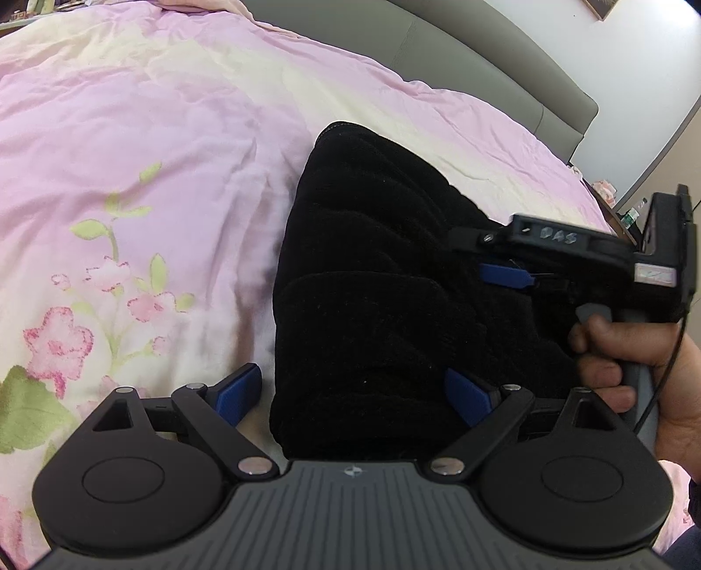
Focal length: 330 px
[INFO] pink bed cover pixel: (153, 153)
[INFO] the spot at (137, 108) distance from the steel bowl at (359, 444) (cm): Not visible.
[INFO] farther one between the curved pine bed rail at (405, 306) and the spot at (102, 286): Curved pine bed rail not visible.
